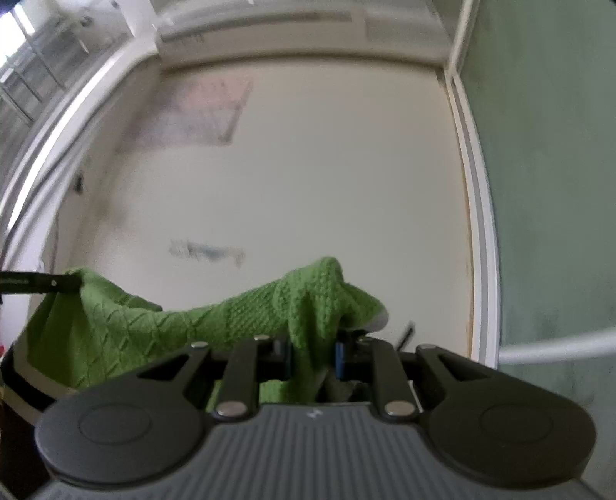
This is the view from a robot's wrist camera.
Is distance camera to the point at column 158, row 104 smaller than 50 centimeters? Nope.
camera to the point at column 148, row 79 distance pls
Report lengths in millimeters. 1126
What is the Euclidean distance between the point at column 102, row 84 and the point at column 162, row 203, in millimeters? 1029
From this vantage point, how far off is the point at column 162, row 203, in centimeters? 85.8
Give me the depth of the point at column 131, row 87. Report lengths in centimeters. 102.6
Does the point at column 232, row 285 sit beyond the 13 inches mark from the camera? Yep.
